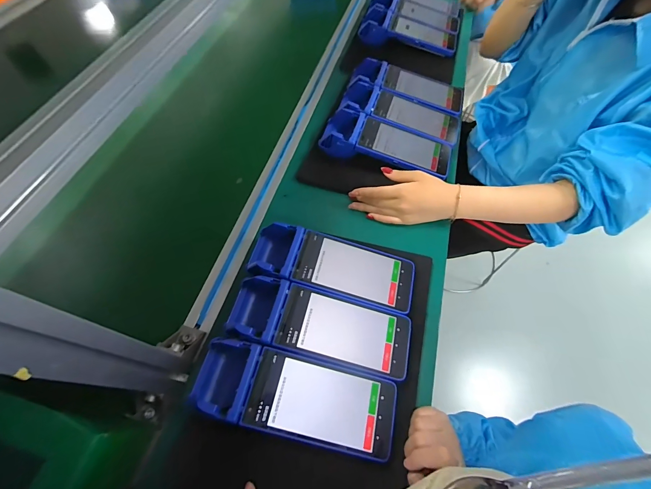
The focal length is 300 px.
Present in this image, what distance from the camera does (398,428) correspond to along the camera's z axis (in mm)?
322

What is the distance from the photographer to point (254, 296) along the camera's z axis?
40.4 cm

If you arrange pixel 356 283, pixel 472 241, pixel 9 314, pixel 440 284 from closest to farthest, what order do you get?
pixel 9 314, pixel 440 284, pixel 356 283, pixel 472 241

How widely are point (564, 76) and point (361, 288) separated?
0.54 meters

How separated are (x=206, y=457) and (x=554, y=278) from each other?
4.711 feet

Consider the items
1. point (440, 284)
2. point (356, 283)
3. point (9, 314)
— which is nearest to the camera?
point (9, 314)

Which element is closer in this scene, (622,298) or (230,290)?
(230,290)

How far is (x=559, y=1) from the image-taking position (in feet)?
1.81

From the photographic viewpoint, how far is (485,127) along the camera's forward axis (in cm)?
69.0

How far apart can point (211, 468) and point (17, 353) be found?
0.24 m

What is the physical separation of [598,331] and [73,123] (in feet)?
5.39

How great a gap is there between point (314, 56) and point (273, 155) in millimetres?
415

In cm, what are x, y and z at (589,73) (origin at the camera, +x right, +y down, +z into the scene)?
(45.0, -29.1, 51.1)

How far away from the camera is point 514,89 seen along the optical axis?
2.196 feet

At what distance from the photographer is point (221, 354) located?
0.36 meters

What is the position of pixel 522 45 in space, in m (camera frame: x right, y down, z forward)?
(0.406, -0.410, 0.617)

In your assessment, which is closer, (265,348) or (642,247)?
(265,348)

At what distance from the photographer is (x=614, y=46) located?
46.9 centimetres

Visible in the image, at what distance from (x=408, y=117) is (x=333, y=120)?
0.14 metres

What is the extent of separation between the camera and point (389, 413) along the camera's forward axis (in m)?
0.33

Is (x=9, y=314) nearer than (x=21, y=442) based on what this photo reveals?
Yes

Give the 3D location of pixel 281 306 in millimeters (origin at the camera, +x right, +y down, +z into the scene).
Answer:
(-53, 75, 363)

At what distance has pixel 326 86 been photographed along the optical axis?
0.67 metres
